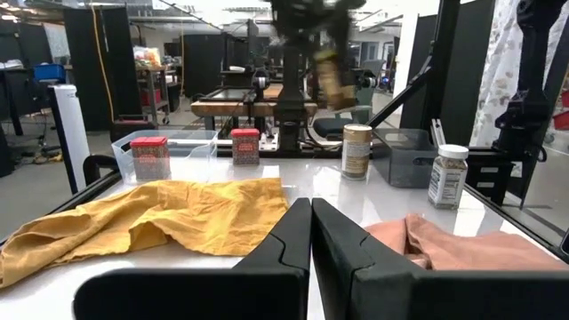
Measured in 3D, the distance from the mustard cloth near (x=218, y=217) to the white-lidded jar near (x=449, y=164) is 0.389 meters.
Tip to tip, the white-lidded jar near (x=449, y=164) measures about 0.112 meters.
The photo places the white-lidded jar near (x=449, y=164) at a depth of 0.477 meters.
